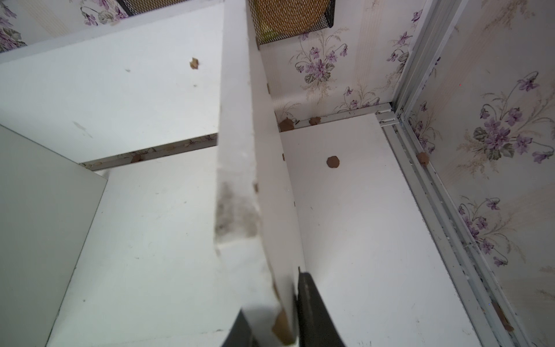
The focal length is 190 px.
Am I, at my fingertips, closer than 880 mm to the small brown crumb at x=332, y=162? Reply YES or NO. YES
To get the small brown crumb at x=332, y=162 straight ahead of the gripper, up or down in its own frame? down
